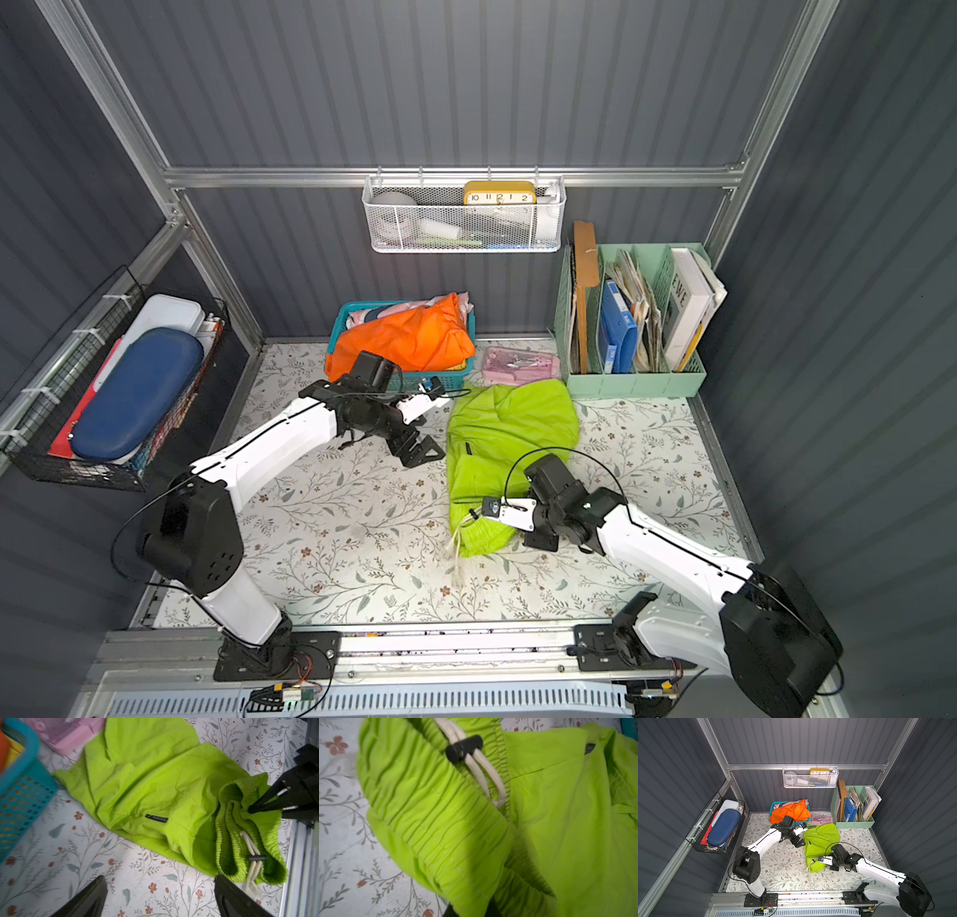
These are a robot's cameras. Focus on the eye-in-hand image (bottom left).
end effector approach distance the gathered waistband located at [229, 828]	10.8 cm
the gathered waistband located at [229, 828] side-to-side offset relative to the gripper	12.6 cm to the right
